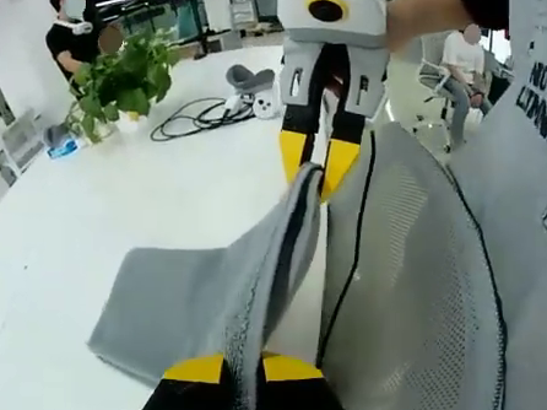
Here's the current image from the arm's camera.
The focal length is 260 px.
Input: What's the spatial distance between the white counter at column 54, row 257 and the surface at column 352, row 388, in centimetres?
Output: About 55.6 cm.
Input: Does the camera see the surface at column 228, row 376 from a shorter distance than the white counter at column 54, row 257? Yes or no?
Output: Yes.
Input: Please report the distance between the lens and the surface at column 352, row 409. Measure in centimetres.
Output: About 18.6 cm.
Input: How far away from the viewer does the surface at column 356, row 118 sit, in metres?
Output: About 0.177 m.
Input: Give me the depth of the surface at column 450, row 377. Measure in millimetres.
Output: About 122 mm.
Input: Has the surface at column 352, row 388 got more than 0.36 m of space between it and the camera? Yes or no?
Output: No.
